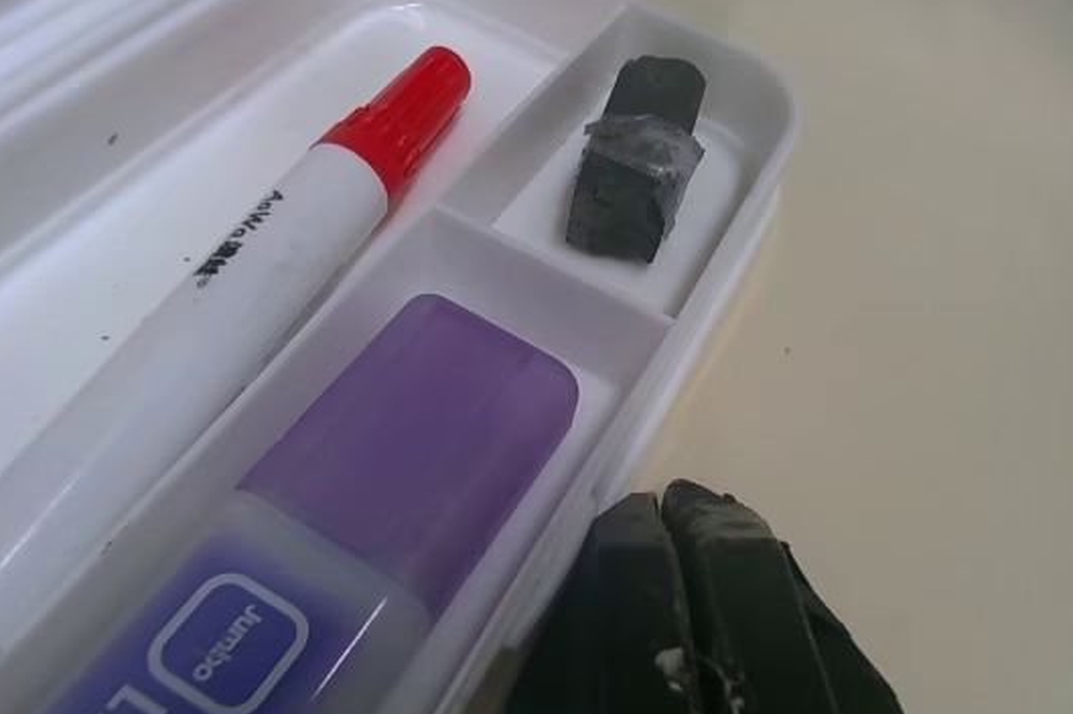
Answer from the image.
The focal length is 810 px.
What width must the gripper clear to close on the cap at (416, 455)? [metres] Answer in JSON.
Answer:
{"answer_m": 0.025}
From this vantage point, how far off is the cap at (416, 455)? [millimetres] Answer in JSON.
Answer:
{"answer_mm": 88}
